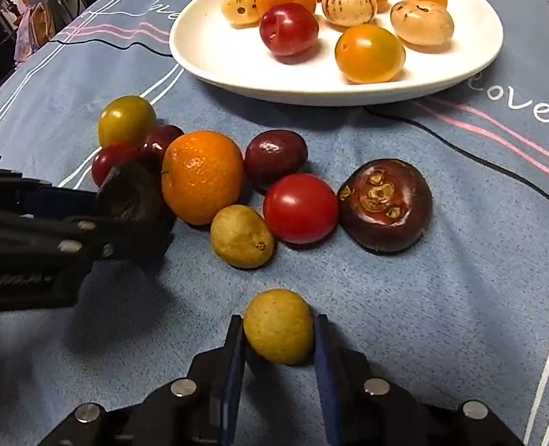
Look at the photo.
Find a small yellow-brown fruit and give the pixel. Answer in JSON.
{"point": [279, 326]}
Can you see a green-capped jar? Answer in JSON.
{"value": false}
